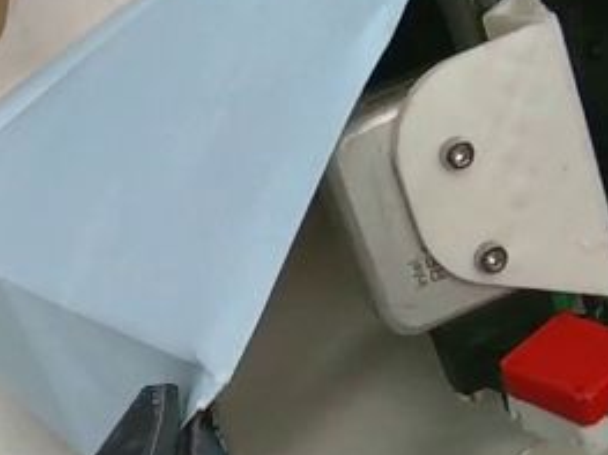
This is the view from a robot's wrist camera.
more remote of the surface at <181, 435> and the surface at <248, 229> = surface at <248, 229>
measured depth of the surface at <331, 98> (centimetres) = 15
the surface at <391, 139> camera distance (centimetres) = 16
